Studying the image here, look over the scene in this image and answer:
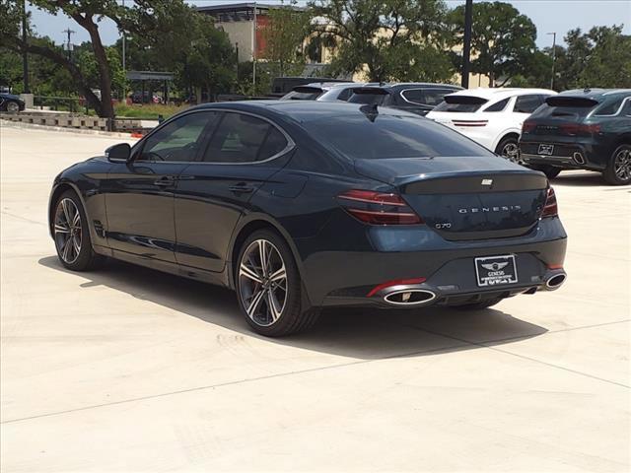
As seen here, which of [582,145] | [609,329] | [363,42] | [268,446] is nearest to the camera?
[268,446]

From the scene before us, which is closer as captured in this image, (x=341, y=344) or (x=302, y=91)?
(x=341, y=344)

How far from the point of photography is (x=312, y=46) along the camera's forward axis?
2613 inches

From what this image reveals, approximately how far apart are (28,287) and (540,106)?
1180 centimetres

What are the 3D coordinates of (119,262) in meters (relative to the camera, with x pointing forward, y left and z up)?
(8.98, 1.85, -0.25)

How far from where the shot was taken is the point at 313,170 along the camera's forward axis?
6098mm

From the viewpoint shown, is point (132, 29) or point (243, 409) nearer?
point (243, 409)

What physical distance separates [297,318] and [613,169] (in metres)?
12.0

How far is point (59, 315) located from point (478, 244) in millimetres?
3066

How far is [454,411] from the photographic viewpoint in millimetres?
4820

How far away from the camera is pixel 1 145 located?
968 inches

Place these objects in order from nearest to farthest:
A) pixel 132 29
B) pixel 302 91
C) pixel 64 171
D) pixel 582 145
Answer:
1. pixel 64 171
2. pixel 582 145
3. pixel 302 91
4. pixel 132 29

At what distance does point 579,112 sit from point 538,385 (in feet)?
40.3

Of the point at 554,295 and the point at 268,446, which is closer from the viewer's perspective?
the point at 268,446

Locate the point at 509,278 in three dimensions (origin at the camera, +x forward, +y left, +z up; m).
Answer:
(5.98, -1.22, -0.26)

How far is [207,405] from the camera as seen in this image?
4898 mm

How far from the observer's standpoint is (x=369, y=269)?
566 centimetres

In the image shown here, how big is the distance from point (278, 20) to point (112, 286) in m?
61.9

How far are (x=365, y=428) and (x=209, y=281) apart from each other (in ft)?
8.36

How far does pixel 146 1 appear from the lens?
41.2 metres

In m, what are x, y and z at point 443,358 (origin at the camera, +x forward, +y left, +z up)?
(5.79, -0.78, -0.74)

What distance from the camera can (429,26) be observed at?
62.7 m

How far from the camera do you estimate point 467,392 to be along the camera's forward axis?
5.12 metres
